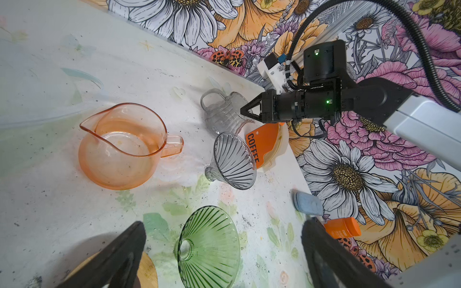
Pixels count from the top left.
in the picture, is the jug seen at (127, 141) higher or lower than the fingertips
Higher
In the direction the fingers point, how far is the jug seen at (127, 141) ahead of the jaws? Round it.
7 inches
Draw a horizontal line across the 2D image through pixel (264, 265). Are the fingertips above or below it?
Above
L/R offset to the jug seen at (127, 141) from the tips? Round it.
Left 6 inches
